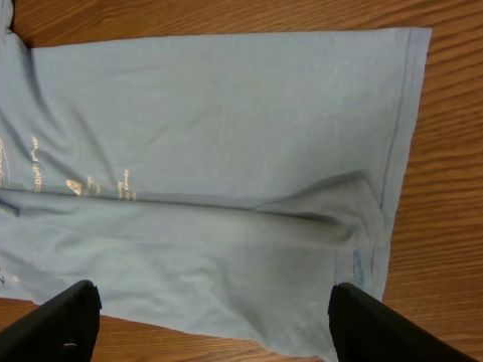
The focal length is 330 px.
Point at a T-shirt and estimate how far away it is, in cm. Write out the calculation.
Position in the image: (170, 167)
Endpoints: (141, 321), (161, 37)
Size in the image = √((161 - 141)² + (321 - 37)²) = 285 px
Physical size ≈ 30.2 cm
Distance from the camera = focal length · physical size / size in the image = 330 · 30.2 / 285 = 35.0 cm
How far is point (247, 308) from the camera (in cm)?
32.9
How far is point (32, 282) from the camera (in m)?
0.392
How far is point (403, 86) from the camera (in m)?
0.273
